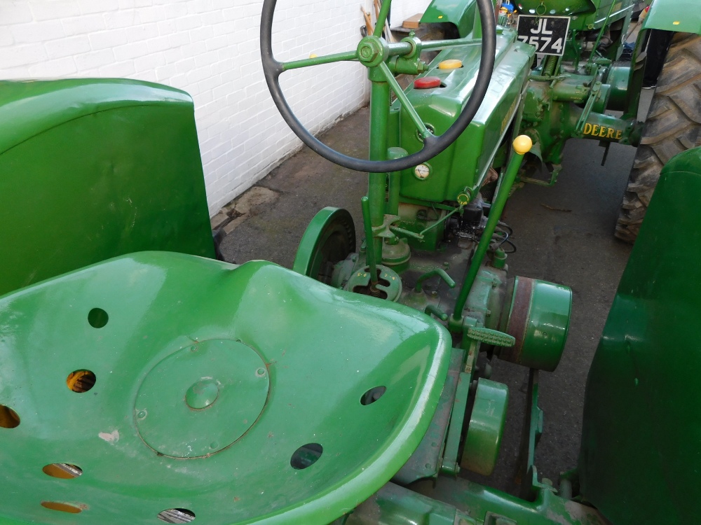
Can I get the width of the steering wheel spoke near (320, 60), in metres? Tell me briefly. The real width of the steering wheel spoke near (320, 60) is roughly 0.02 m.
